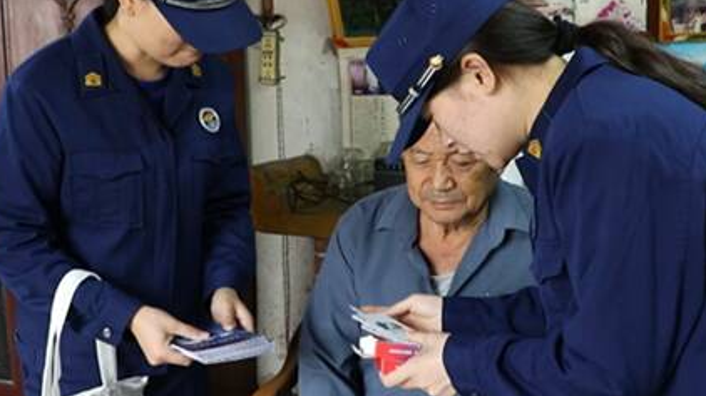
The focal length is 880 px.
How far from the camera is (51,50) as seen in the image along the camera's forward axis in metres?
1.67

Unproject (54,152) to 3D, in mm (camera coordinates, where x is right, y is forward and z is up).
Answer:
(-556, 1627, 84)

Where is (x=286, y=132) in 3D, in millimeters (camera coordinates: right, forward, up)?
(-225, 2992, 222)

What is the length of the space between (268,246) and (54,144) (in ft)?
4.83

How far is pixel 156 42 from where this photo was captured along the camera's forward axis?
1.60 m

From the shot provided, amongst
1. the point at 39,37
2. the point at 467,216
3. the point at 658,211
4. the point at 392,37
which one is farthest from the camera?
the point at 39,37

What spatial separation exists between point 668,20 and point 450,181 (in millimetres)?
1135

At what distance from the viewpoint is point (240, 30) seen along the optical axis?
157 cm

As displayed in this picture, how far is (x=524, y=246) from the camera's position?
1837 mm

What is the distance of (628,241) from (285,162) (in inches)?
76.1

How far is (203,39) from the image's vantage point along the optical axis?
1525 millimetres

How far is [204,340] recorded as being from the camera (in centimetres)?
158

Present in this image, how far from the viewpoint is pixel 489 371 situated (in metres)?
1.11

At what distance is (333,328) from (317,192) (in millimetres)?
956

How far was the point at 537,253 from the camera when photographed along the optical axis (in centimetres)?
115

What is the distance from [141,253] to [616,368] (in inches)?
40.7

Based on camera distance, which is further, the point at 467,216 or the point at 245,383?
the point at 245,383

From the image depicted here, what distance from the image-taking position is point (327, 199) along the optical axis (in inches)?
109

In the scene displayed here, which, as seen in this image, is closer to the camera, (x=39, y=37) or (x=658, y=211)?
(x=658, y=211)

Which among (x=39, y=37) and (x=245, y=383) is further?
(x=245, y=383)

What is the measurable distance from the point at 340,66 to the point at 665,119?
2.03m

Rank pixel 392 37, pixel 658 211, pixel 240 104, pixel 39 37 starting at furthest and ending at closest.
1. pixel 240 104
2. pixel 39 37
3. pixel 392 37
4. pixel 658 211

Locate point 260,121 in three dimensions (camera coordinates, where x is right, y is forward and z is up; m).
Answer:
(-0.32, 3.00, 0.26)
